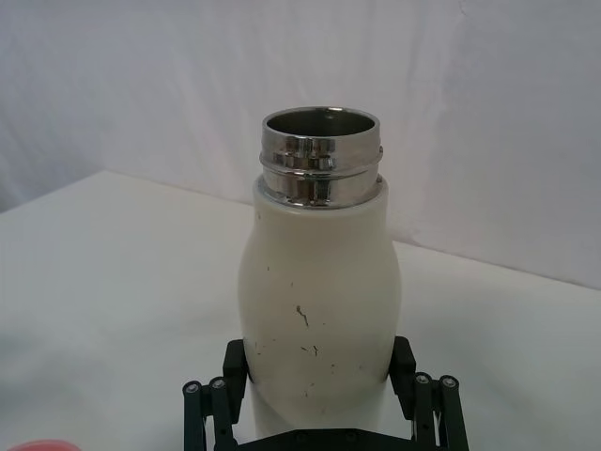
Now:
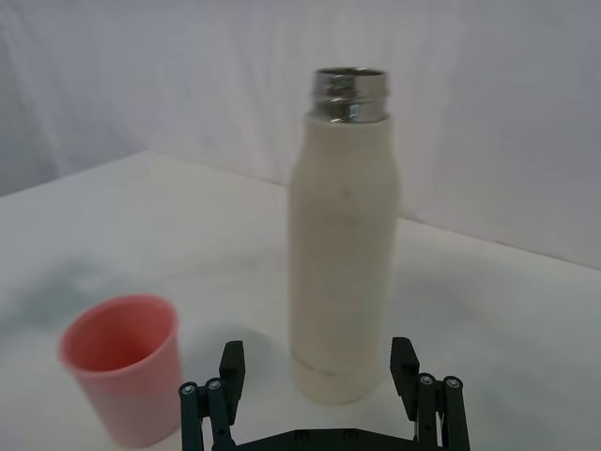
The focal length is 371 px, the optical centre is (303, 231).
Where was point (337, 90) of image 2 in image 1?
[300, 160]
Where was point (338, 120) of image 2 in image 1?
[304, 204]
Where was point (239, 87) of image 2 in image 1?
[196, 98]
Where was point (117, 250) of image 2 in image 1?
[57, 312]
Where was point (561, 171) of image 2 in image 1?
[583, 188]
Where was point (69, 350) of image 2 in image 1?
out of view
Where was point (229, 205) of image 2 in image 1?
[194, 237]
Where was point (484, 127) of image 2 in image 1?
[488, 138]
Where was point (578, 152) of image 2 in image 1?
out of view
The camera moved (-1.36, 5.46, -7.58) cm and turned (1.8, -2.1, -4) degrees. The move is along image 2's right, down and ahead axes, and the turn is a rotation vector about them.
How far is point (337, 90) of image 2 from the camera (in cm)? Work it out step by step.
Match in image 1: (300, 160)
Lens distortion: small
Without the rotation = (300, 160) rotated by (-1.8, 2.1, 4) degrees = (318, 172)
Parallax in y = 172 - 90 = 82 px
Pixels from centre = 172 - 231 = -59 px
Depth = (focal length · move down - pixels from centre · move ahead) / parallax = (371 · 5.46 - (-59) · (-7.58)) / 82 = (2025.66 - 447.22) / 82 = 1578.44 / 82 = 19.2 cm
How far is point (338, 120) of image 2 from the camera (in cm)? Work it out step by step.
Match in image 1: (304, 204)
Lens distortion: small
Without the rotation = (304, 204) rotated by (-1.8, 2.1, 4) degrees = (319, 216)
Parallax in y = 216 - 120 = 96 px
Pixels from centre = 216 - 231 = -15 px
Depth = (focal length · move down - pixels from centre · move ahead) / parallax = (371 · 5.46 - (-15) · (-7.58)) / 96 = (2025.66 - 113.7) / 96 = 1911.96 / 96 = 19.9 cm
